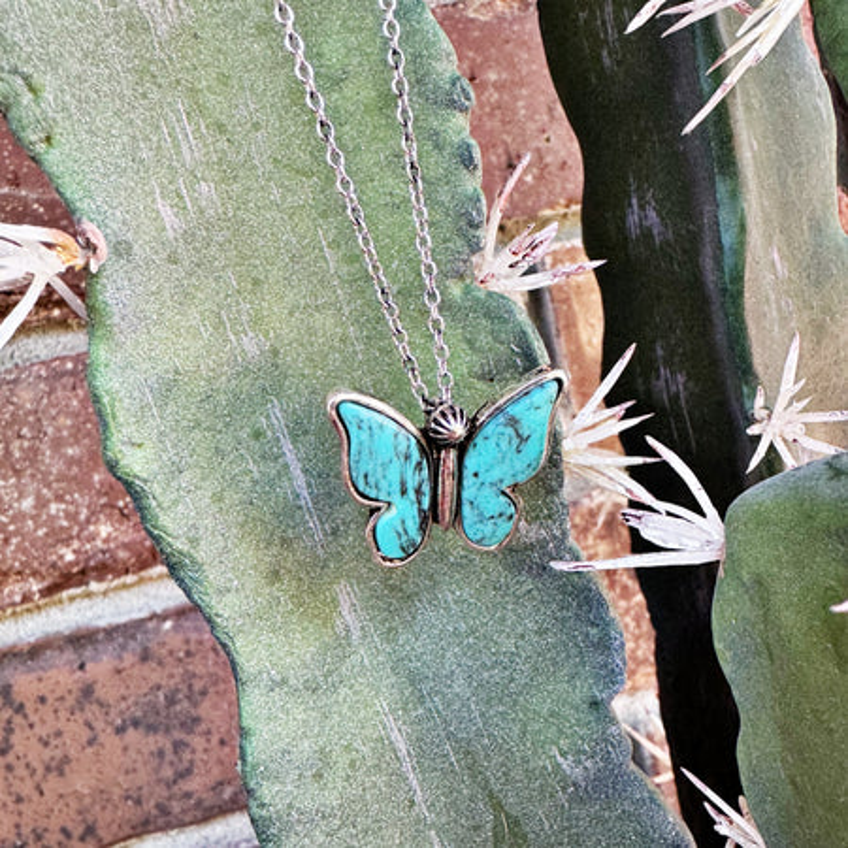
Prompt: How wide do my fingers need to spread to hold the silver setting at (x=440, y=460), in centimeters?
Response: about 2.8 centimetres

Prompt: What's the span of the turquoise stone at (x=504, y=462) along its longest direction, in centimeters?
Response: about 2.2 centimetres

